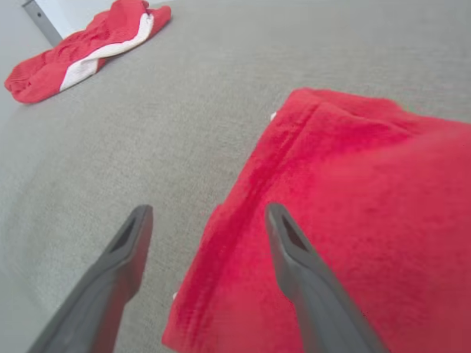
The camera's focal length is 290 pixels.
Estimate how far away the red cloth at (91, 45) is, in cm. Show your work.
Actual size ≈ 25.6 cm
Opposite edges: (13, 96), (149, 8)
Size in the image = √((149 - 13)² + (96 - 8)²) = 162 px
Distance from the camera = focal length × actual size / size in the image = 290 × 25.6 / 162 = 45.8 cm
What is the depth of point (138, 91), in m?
0.320
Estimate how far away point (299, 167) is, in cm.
17.3
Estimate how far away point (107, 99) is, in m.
0.337
